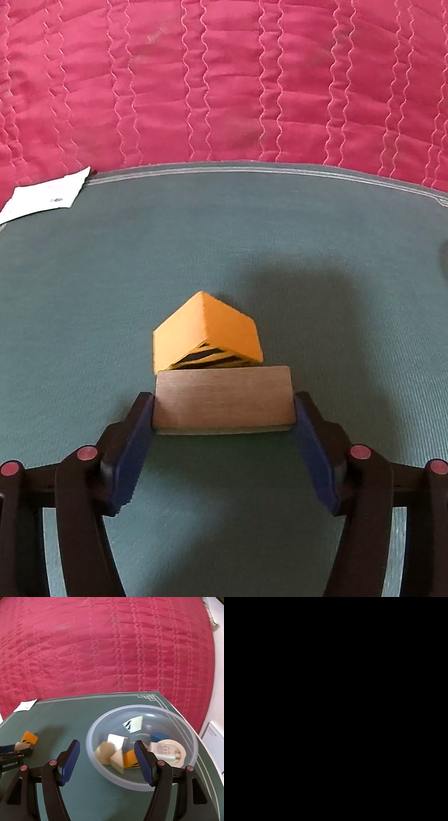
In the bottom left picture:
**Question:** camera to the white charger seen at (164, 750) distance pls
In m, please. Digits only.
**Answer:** 0.137

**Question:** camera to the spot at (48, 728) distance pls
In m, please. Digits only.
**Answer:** 0.276

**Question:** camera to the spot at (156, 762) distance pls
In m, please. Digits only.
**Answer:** 0.073

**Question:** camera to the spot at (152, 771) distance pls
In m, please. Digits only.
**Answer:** 0.064

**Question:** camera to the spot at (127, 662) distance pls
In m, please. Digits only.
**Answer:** 0.442

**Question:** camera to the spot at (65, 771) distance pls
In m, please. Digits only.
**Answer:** 0.065

